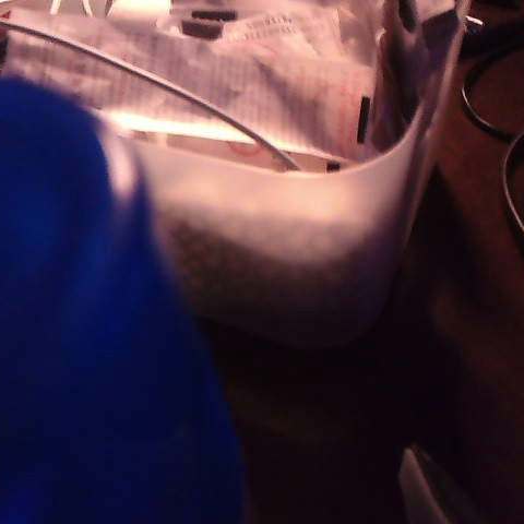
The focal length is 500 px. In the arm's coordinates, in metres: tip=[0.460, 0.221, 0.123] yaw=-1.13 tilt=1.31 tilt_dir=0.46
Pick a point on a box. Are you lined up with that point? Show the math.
Box: at (297, 251)
Where the gripper would land if it went straight down: below the image
Offset right in the image: about 0.018 m
Offset up in the image: about 0.067 m
Image right, in the arm's axes = (cos(yaw), sin(yaw)) = (cos(-1.13), sin(-1.13)) = (0.427, -0.904)
Image up, in the arm's axes = (-sin(yaw), cos(yaw)) = (0.904, 0.427)
Move = offset right * image right + offset up * image up = 0.018 * (0.427, -0.904) + 0.067 * (0.904, 0.427) = (0.068, 0.012) m
Target = tip + move = (0.460, 0.221) + (0.068, 0.012) = (0.528, 0.233) m
Distance to move = sqrt(0.068^2 + 0.012^2) = 0.069 m
Lined up (within 0.02 m)? 0.069 >= 0.02, so no
